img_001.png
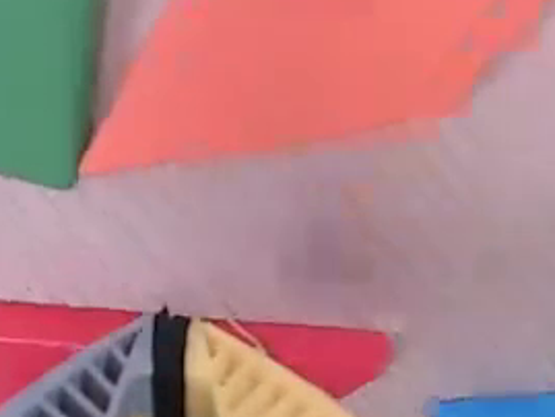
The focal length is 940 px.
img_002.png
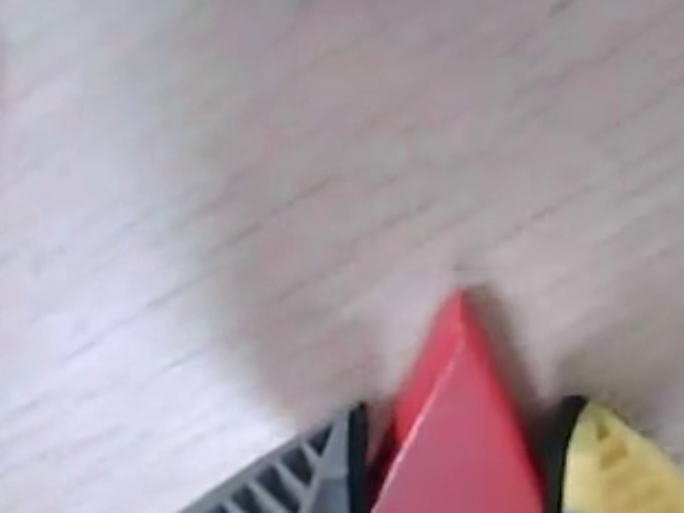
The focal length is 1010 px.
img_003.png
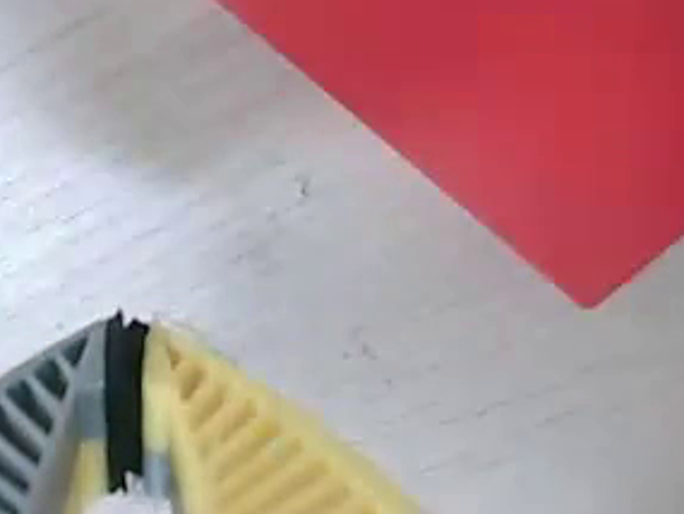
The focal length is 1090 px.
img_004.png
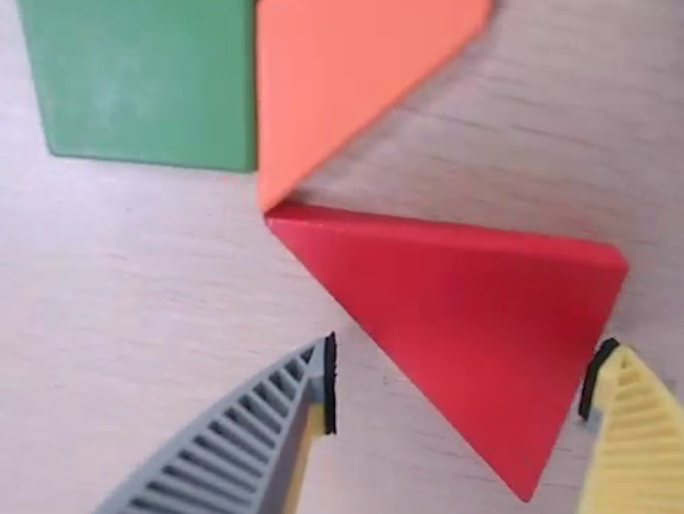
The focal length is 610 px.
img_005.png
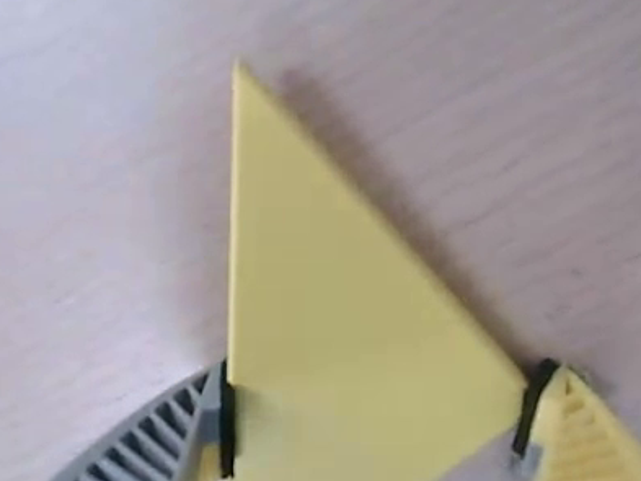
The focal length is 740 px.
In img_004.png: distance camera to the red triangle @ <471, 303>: 118 mm.
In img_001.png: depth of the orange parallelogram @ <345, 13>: 111 mm.
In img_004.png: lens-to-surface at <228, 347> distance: 136 mm.
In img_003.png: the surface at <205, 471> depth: 102 mm.
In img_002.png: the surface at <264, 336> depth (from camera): 115 mm.
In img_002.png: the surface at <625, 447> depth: 108 mm.
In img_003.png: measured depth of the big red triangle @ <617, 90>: 133 mm.
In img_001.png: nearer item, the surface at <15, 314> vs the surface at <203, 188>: The surface at <203, 188>.
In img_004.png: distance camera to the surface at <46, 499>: 166 mm.
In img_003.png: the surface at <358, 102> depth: 129 mm.
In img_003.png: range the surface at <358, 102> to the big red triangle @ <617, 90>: 30 mm.
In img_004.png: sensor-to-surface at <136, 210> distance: 119 mm.
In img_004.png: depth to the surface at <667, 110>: 105 mm.
